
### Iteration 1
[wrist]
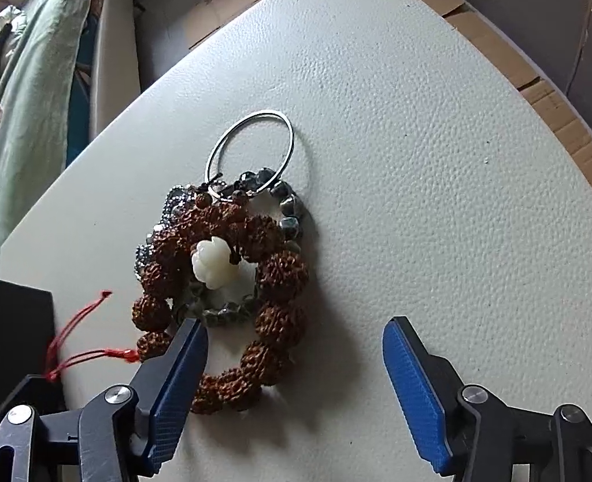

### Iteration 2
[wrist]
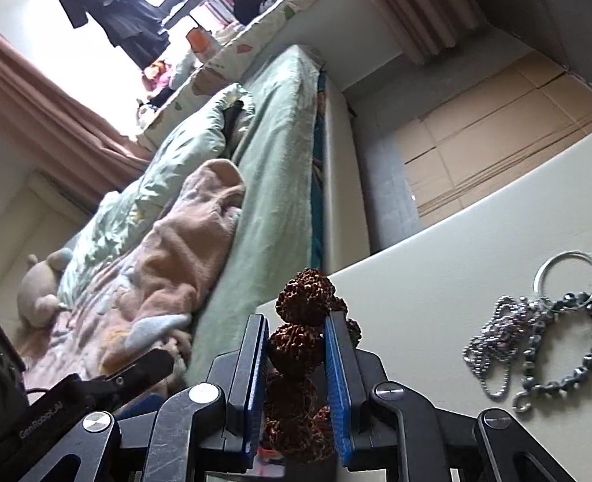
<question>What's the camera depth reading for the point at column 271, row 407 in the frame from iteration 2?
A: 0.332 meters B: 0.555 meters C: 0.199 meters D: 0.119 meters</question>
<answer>D</answer>
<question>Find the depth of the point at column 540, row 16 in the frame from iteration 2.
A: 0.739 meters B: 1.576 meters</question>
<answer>A</answer>
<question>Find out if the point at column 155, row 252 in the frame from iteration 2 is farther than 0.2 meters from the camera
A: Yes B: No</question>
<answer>A</answer>
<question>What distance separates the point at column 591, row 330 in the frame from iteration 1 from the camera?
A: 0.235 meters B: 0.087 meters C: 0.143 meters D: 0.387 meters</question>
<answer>B</answer>
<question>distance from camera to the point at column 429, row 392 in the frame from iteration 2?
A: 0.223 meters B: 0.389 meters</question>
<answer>A</answer>
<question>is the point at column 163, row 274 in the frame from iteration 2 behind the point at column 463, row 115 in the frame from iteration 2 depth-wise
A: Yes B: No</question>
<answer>B</answer>
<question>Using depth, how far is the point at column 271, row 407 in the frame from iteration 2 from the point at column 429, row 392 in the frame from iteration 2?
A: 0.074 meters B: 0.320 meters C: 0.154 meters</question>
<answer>C</answer>
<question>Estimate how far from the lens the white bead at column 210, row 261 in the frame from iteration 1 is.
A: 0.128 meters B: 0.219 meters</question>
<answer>A</answer>
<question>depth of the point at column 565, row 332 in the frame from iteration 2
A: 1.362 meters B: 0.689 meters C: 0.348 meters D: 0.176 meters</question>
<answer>D</answer>
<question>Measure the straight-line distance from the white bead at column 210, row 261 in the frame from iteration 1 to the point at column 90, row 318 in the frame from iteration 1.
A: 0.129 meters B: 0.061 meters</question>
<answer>A</answer>
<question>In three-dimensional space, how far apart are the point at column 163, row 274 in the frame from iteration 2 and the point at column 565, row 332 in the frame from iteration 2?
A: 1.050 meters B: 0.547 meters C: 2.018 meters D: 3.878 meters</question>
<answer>B</answer>
